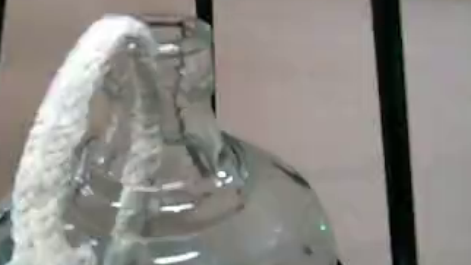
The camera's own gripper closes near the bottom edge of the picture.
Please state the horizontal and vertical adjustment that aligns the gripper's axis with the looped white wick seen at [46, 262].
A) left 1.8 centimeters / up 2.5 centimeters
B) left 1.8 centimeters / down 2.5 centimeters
A)
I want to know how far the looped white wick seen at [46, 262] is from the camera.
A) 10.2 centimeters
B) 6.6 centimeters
A)
